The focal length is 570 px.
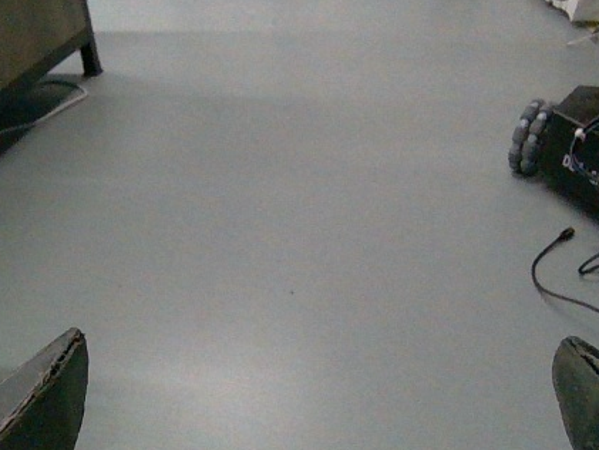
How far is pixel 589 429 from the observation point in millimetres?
91

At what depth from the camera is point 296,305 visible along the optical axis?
862 millimetres

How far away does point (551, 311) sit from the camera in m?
0.855

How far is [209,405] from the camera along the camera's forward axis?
0.710 meters

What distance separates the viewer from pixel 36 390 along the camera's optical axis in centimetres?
7.9

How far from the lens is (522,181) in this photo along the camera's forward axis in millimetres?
1190

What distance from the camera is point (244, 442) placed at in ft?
2.197

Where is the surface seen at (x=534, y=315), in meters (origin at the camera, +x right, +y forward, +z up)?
(0.345, 0.847, -0.133)

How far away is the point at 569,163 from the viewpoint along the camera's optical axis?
1029 mm

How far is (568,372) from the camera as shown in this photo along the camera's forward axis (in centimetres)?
9.8
